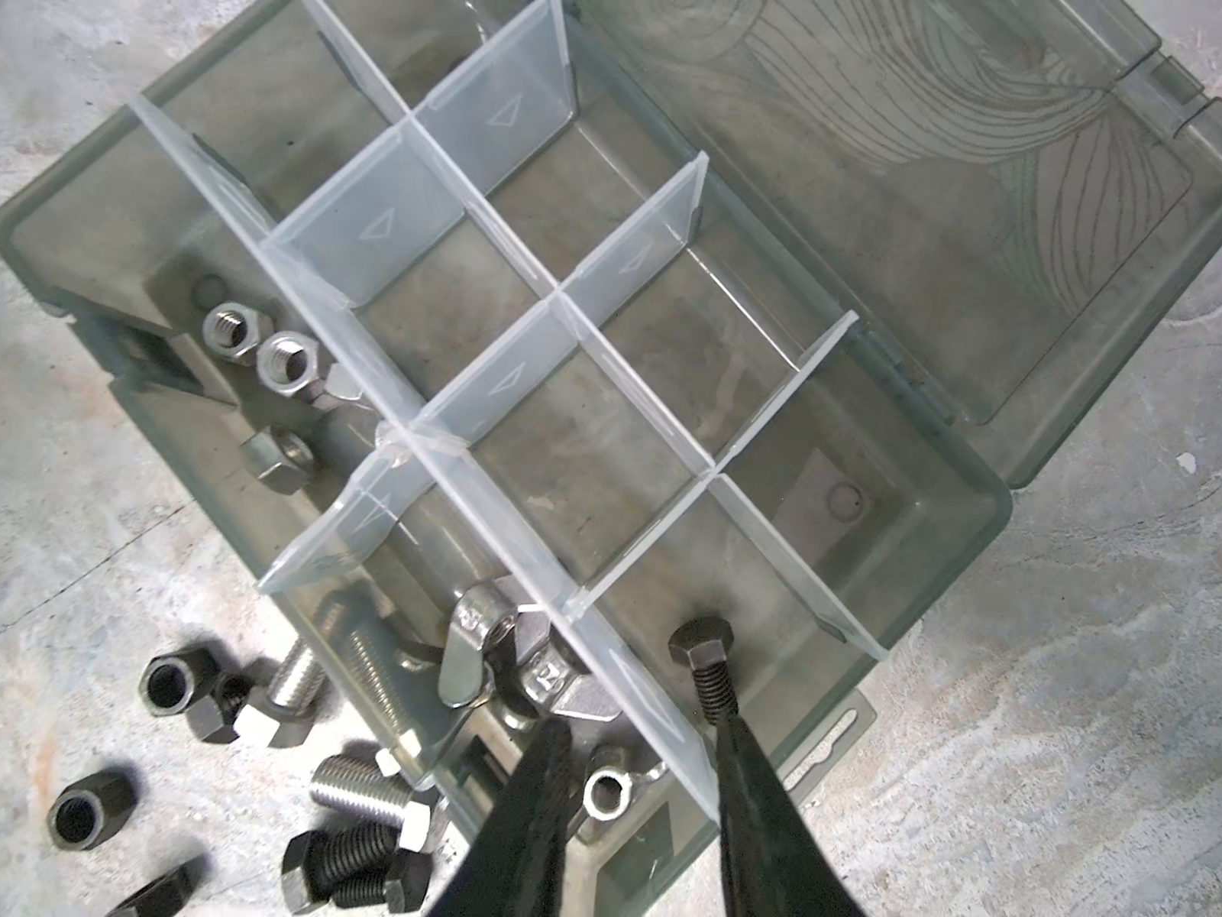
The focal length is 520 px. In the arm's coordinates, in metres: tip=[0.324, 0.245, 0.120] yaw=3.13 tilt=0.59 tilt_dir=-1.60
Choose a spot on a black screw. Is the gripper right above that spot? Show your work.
Black screw: pixel (703, 638)
Where the gripper would land: (627, 626)
Gap right in the picture ≈ 0.027 m
Gap up in the picture ≈ -0.001 m
Picture right, in the arm's axes = (cos(yaw), sin(yaw)) = (cos(3.13), sin(3.13)) = (-1.000, 0.012)
Picture up, in the arm's axes = (-sin(yaw), cos(yaw)) = (-0.012, -1.000)
Move = gap right × picture right + gap up × picture up = 0.027 × (-1.000, 0.012) + (-0.001) × (-0.012, -1.000) = (-0.027, 0.001) m
New position = tip + move = (0.324, 0.245) + (-0.027, 0.001) = (0.297, 0.246) m
Distance to move = √((-0.027)² + 0.001²) = 0.027 m
Lined up (within 0.02 m)? 0.027 ≥ 0.02, so no
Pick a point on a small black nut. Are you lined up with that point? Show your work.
Small black nut: pixel (214, 711)
Where the gripper would land: (627, 626)
Gap right in the picture ≈ -0.147 m
Gap up in the picture ≈ -0.023 m
Picture right, in the arm's axes = (cos(yaw), sin(yaw)) = (cos(3.13), sin(3.13)) = (-1.000, 0.012)
Picture up, in the arm's axes = (-sin(yaw), cos(yaw)) = (-0.012, -1.000)
Move = gap right × picture right + gap up × picture up = -0.147 × (-1.000, 0.012) + (-0.023) × (-0.012, -1.000) = (0.147, 0.021) m
New position = tip + move = (0.324, 0.245) + (0.147, 0.021) = (0.471, 0.266) m
Distance to move = √(0.147² + 0.021²) = 0.148 m
Lined up (within 0.02 m)? 0.148 ≥ 0.02, so no
